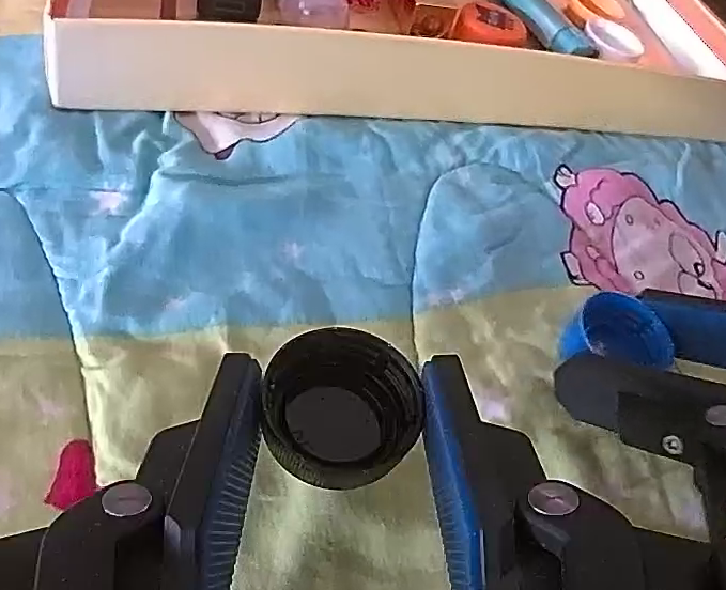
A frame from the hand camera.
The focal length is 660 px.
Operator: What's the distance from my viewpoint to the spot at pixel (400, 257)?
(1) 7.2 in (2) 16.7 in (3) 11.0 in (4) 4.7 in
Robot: (1) 7.2 in
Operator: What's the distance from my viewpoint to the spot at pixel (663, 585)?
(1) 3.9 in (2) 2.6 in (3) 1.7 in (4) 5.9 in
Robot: (2) 2.6 in
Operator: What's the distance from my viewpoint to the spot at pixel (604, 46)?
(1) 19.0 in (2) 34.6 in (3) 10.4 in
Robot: (3) 10.4 in
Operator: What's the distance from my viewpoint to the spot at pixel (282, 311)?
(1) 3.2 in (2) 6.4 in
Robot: (2) 6.4 in
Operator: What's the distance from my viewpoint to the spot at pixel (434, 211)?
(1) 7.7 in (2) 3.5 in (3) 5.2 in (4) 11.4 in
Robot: (1) 7.7 in
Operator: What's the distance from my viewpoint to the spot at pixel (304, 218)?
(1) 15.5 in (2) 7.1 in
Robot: (2) 7.1 in
